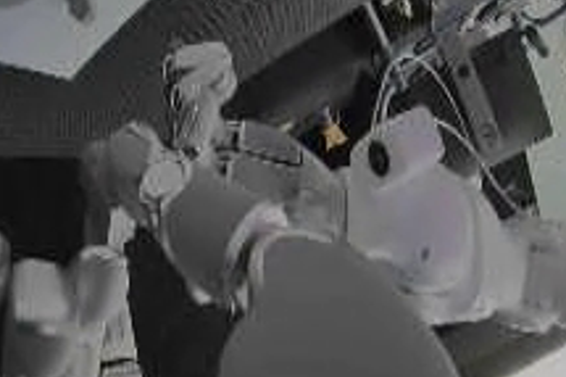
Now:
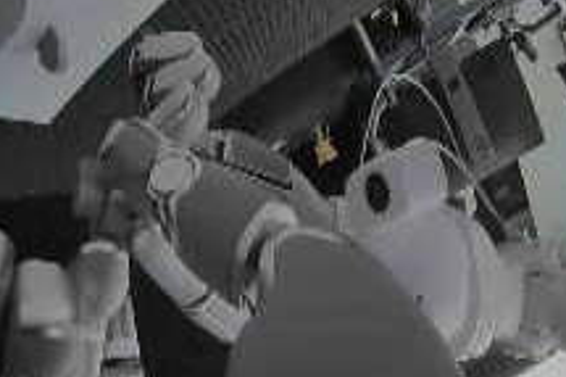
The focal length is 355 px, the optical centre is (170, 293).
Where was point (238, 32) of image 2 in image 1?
[254, 4]
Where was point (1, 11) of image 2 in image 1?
out of view
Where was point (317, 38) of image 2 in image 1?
[329, 14]
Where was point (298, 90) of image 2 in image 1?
[309, 71]
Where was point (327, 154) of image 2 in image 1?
[336, 138]
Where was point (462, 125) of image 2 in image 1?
[471, 112]
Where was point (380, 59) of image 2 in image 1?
[390, 42]
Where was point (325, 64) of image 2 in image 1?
[337, 45]
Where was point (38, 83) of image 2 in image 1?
[67, 32]
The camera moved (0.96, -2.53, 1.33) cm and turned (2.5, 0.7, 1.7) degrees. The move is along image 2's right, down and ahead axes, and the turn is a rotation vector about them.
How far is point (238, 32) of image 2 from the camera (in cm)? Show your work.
Match in image 1: (254, 4)
Lens distortion: too large to triangulate
Depth by eye ~ 38.0 cm
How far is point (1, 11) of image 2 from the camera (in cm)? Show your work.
Match in image 1: out of view, so can't triangulate
Depth by eye ~ 15.8 cm
